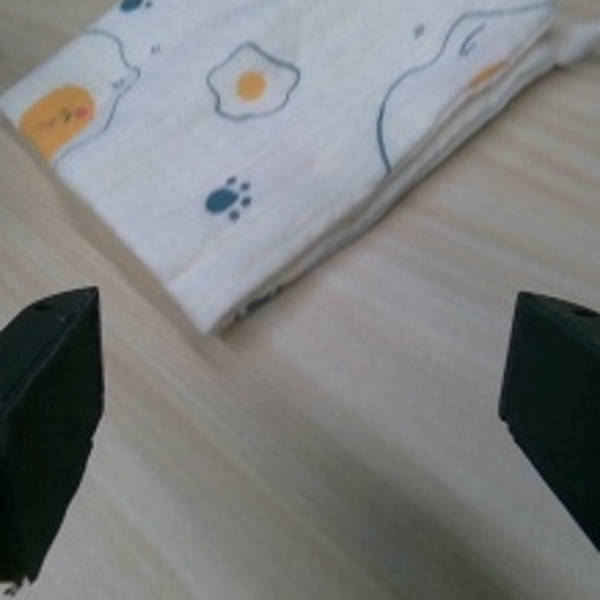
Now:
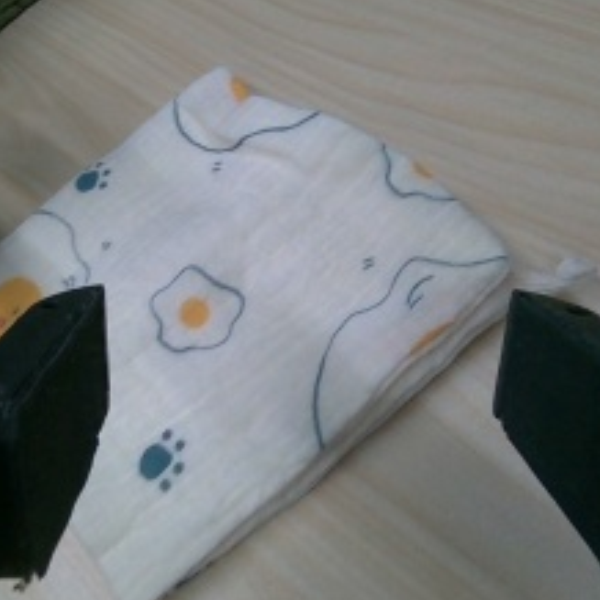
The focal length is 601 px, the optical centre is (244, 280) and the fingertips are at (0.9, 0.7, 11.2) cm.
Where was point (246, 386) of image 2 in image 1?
[307, 135]
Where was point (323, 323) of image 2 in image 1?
[379, 82]
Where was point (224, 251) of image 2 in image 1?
[279, 31]
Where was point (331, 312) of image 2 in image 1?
[386, 73]
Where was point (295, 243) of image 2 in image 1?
[347, 22]
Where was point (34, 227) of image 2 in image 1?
[80, 44]
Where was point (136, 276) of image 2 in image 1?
[190, 61]
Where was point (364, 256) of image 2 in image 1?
[415, 25]
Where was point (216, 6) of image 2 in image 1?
out of view
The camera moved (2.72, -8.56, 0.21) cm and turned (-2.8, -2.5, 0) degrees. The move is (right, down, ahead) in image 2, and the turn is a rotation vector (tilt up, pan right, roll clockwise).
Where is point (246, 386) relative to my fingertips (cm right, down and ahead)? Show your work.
Match in image 1: (307, 135)
Lens distortion: small
With the camera's turn undone = (307, 135) rotated by (2.8, 2.5, 0) degrees = (335, 103)
Disparity in y = 103 − 386 = -283 px
Pixels from centre = 103 − 280 = -177 px
Depth = (focal length × move down − pixels from centre × move ahead) ÷ disparity = (601 × (-8.56) − (-177) × 0.21) ÷ (-283) = (-5144.56 − (-37.17)) ÷ (-283) = -5107.39 ÷ (-283) = 18.0 cm
Right of the camera = (x − centre x) × depth ÷ focal length = (246 − 244) × 18.0 ÷ 601 = 0.1 cm
Down from the camera = (y − centre y) × depth ÷ focal length = (386 − 280) × 18.0 ÷ 601 = 3.2 cm
From the fingertips = (right, down, depth) − fingertips = (0.1, 3.2, 18.0) − (0.9, 0.7, 11.2) = (-0.8, 2.5, 6.8) cm
Is that point where the fingertips would close? no
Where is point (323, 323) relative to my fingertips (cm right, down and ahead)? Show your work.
Match in image 1: (379, 82)
Lens distortion: small
With the camera's turn undone = (379, 82) rotated by (2.8, 2.5, 0) degrees = (410, 46)
Disparity in y = 46 − 323 = -277 px
Pixels from centre = 46 − 280 = -234 px
Depth = (focal length × move down − pixels from centre × move ahead) ÷ disparity = (601 × (-8.56) − (-234) × 0.21) ÷ (-277) = (-5144.56 − (-49.14)) ÷ (-277) = -5095.42 ÷ (-277) = 18.4 cm
Right of the camera = (x − centre x) × depth ÷ focal length = (323 − 244) × 18.4 ÷ 601 = 2.4 cm
Down from the camera = (y − centre y) × depth ÷ focal length = (323 − 280) × 18.4 ÷ 601 = 1.3 cm
From the fingertips = (right, down, depth) − fingertips = (2.4, 1.3, 18.4) − (0.9, 0.7, 11.2) = (1.5, 0.6, 7.2) cm
Is that point where the fingertips would close? no
